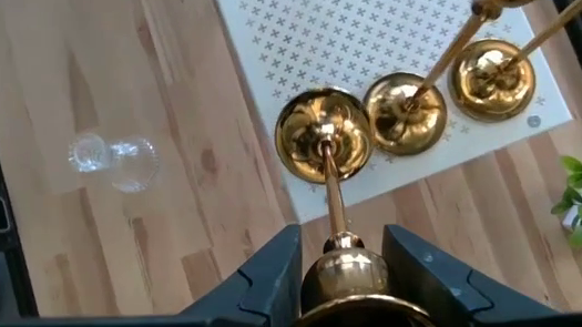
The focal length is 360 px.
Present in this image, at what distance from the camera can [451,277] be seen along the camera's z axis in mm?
68

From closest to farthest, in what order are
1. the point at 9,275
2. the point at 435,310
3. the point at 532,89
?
the point at 435,310, the point at 532,89, the point at 9,275

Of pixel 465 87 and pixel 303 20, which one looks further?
pixel 303 20

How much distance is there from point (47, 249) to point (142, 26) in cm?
30.4

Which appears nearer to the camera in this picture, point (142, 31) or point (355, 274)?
point (355, 274)

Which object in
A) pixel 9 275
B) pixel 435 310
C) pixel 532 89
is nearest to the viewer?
pixel 435 310

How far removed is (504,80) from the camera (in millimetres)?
261

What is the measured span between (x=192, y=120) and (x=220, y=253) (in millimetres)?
167

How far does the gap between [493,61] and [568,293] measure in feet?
1.016

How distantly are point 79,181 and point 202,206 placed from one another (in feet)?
0.522

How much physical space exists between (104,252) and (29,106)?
21.2cm

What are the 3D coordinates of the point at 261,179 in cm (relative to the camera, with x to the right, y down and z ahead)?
(-3.5, 1.9, 44.0)

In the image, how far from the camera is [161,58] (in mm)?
470

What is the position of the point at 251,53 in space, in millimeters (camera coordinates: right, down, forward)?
(-32, -89, 297)

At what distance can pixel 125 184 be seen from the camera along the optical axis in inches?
17.85

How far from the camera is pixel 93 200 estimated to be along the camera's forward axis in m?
0.455

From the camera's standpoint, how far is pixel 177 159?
0.452 metres

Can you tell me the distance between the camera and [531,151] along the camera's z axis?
1.362 feet

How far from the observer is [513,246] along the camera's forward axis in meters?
0.402

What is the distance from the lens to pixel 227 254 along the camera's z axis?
43.2 centimetres

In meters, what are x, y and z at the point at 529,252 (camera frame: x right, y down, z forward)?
(0.280, 0.104, 0.400)

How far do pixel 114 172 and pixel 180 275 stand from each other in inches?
5.96

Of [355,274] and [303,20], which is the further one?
[303,20]
